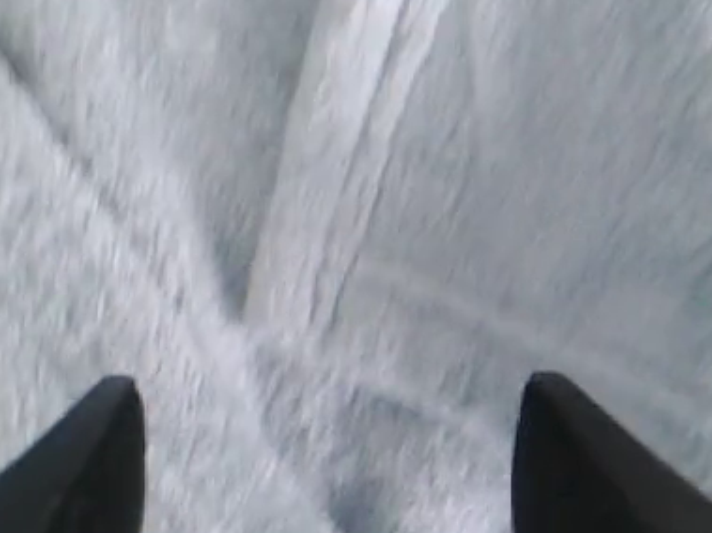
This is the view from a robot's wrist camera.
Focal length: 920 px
The alignment correction needed for the towel at pixel column 324, row 111 in the gripper's own frame is 1 mm to the left and 21 mm up.
Along where the gripper points, the separation between its tips and the towel at pixel column 324, row 111 is 87 mm.
